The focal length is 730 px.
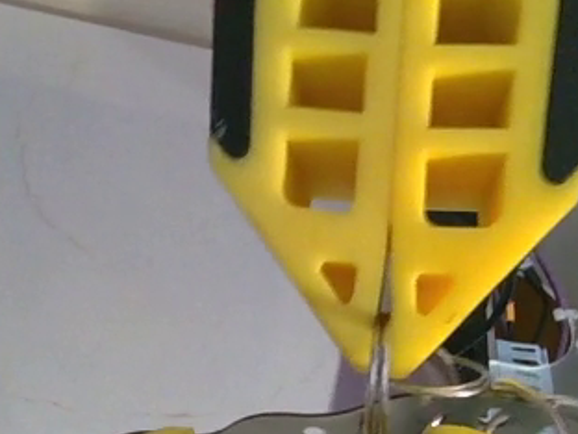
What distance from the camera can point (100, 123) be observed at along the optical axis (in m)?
0.655

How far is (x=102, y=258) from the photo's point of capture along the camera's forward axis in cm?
53.9

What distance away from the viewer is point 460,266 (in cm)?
9.8

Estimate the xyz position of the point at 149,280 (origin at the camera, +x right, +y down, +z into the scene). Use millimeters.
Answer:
(-101, 46, 530)

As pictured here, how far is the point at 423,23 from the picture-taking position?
94mm

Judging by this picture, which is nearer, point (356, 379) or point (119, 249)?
point (356, 379)

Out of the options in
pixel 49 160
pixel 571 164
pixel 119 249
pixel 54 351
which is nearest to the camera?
pixel 571 164

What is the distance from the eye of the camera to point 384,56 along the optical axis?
0.313ft

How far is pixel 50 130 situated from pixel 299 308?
27.8 cm

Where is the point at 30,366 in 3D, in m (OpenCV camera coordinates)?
(-0.163, 0.094, 0.465)

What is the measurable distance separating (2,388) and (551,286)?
407mm

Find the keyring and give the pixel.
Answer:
(376, 401)

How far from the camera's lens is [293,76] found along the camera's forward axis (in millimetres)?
100

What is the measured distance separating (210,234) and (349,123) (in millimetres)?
483

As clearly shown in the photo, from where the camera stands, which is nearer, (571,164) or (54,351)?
(571,164)

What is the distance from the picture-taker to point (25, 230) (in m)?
0.547

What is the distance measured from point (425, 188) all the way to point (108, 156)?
0.554 metres

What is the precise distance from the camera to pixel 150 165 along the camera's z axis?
62.3 cm
